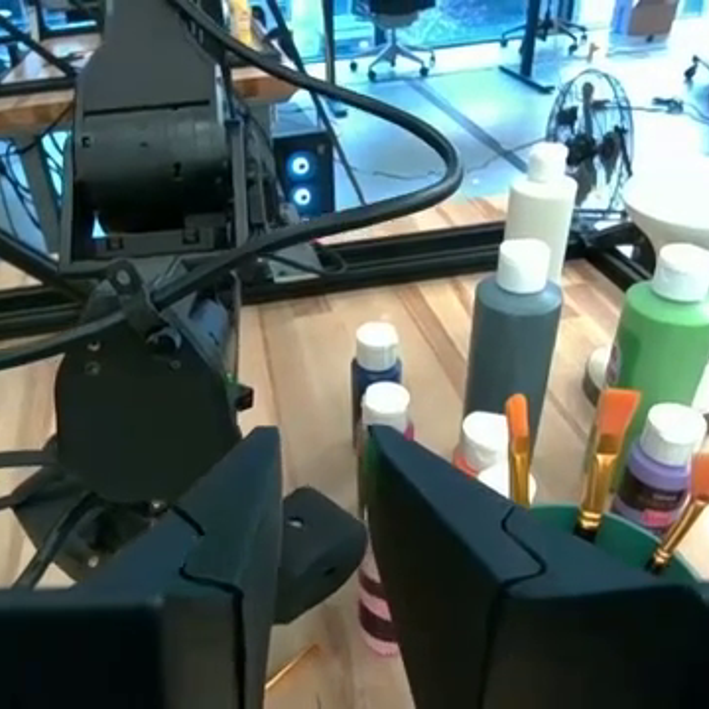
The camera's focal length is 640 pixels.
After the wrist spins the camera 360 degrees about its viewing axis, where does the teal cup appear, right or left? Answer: Right
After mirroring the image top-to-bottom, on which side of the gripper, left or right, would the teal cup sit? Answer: Right
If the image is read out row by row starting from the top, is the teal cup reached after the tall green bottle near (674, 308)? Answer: Yes
